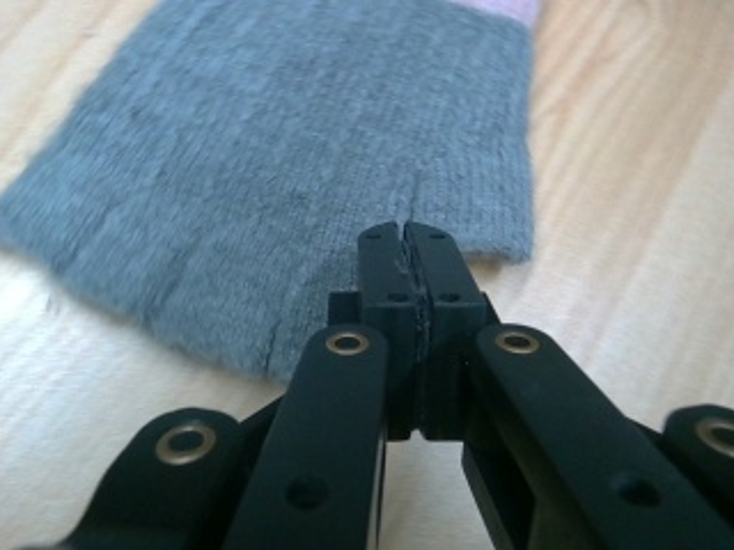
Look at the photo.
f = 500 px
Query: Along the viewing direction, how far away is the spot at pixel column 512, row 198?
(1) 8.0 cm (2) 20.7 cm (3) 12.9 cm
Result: 3
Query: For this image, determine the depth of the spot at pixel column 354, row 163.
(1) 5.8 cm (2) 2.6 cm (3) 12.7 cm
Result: 3
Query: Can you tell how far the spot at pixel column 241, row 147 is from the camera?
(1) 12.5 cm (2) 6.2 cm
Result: 1
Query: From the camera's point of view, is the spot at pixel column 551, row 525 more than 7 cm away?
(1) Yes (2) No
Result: 2
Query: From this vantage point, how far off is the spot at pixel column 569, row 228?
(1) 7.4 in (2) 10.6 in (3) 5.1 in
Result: 3
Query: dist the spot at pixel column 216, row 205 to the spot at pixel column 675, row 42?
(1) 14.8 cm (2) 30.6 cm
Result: 1
